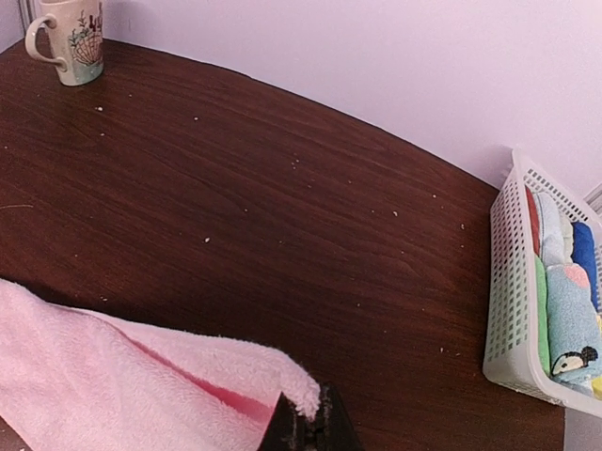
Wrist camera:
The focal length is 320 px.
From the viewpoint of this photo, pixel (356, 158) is 41.9 cm away.
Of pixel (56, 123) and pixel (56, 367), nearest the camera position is pixel (56, 367).
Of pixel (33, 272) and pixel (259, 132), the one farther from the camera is pixel (259, 132).
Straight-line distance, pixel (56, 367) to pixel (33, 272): 10.1 cm.
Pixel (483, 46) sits 32.9 cm from the camera.
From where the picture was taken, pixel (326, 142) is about 42.1 cm away.
